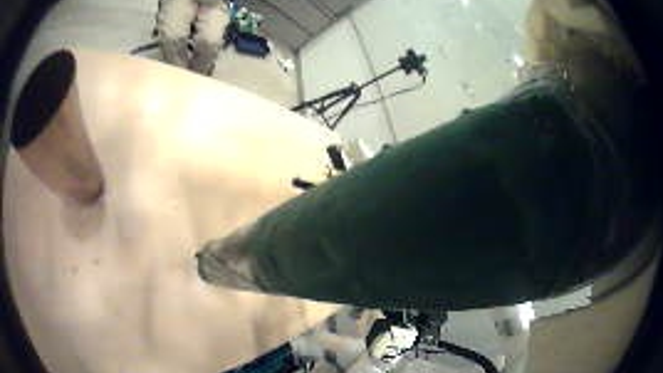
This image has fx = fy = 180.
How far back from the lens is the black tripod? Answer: 30.0 inches
